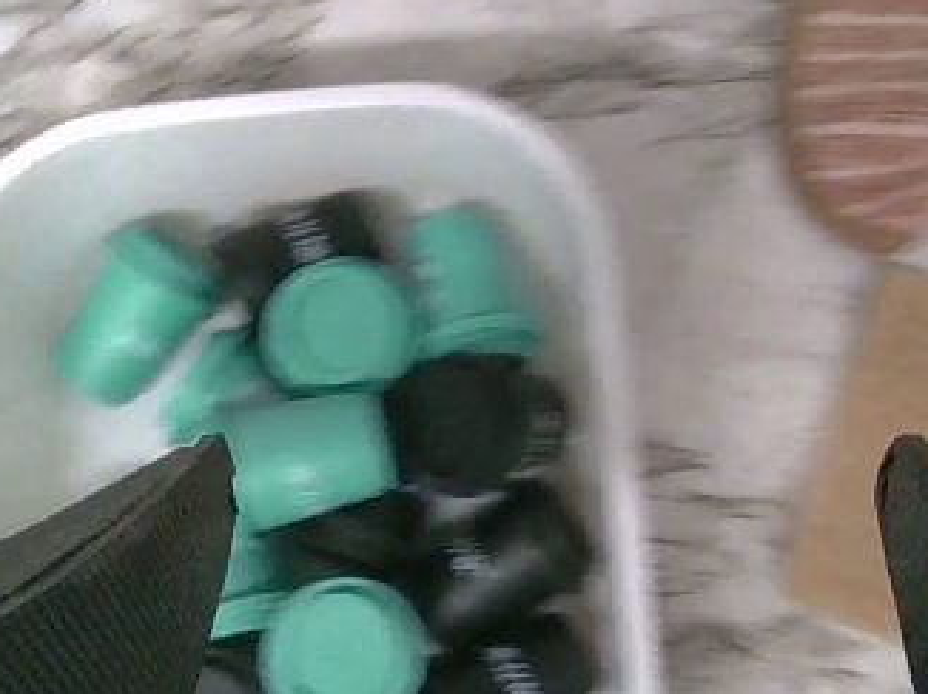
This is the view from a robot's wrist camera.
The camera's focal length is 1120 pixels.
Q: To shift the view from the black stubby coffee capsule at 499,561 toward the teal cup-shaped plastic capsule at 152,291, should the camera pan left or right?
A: left
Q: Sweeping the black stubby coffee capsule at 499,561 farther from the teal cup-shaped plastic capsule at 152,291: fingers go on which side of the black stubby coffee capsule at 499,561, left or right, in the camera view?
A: left
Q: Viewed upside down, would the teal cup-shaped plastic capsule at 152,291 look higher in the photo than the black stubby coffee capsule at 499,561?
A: no
